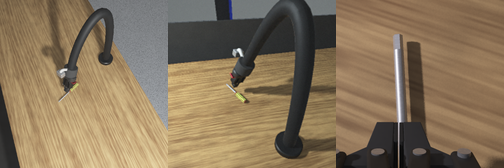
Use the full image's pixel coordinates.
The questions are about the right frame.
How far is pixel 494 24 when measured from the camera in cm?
18.7

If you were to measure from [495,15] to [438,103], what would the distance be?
0.216 ft

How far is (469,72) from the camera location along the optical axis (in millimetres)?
183

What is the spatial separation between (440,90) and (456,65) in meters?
0.02

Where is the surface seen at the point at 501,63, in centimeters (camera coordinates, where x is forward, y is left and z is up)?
(18.2, -5.0, 1.2)

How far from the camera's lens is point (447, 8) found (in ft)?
0.63

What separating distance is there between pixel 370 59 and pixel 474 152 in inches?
3.43

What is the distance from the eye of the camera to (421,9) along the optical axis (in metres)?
0.19

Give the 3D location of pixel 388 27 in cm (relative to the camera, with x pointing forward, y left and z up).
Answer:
(19.4, 2.1, 3.7)

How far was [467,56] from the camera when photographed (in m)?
0.18

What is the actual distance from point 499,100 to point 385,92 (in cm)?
7.0

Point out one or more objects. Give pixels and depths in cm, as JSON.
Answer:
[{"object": "screwdriver", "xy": [400, 81], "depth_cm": 17.5}]

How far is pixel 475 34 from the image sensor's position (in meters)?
0.19

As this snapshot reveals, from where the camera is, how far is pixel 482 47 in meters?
0.18

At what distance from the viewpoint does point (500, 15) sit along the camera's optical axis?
187 millimetres
